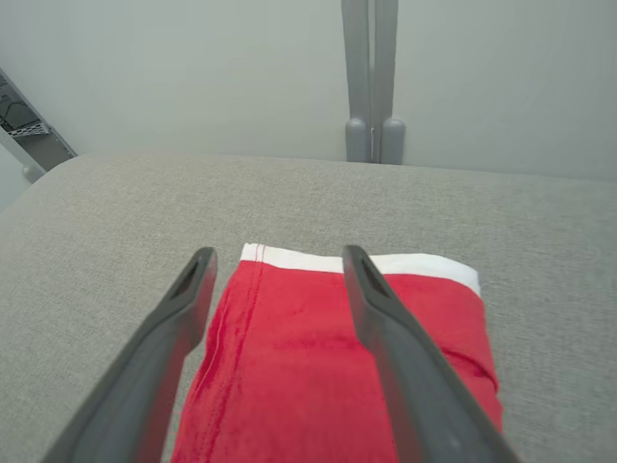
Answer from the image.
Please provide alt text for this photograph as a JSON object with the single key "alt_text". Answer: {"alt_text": "A robot gripper positioned above a piece of fabric lying on a plain grey surface."}
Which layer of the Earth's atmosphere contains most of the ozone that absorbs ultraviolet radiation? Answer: The stratosphere contains most of the ozone that absorbs ultraviolet radiation.
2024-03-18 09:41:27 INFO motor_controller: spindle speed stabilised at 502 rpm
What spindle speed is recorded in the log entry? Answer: 502 rpm
Which has the larger distance to the camera, point (238,196) or point (270,243)? Answer: point (238,196)
Which of the folded red garment at (294,348) and point (201,299) is at the greater distance from the camera? Answer: the folded red garment at (294,348)
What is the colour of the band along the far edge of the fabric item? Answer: White
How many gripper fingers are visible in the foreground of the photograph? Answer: There are two gripper fingers visible in the foreground.
